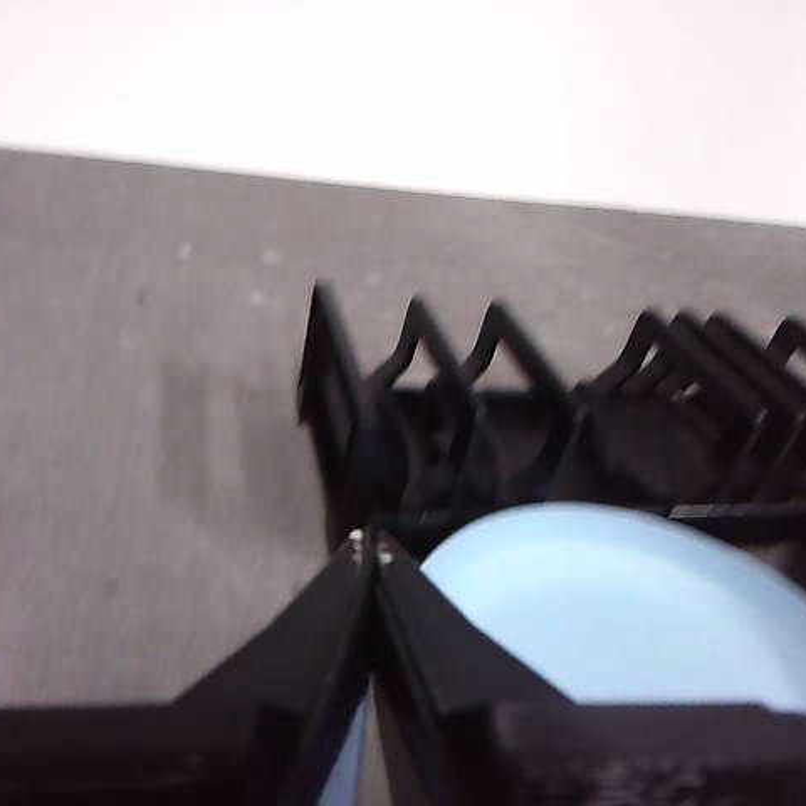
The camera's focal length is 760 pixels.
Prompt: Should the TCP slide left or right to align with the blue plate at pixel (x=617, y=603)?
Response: Right.

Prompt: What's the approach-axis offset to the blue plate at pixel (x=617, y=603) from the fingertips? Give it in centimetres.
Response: Approximately 17.6 cm.

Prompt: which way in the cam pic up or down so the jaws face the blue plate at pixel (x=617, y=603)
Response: Down.

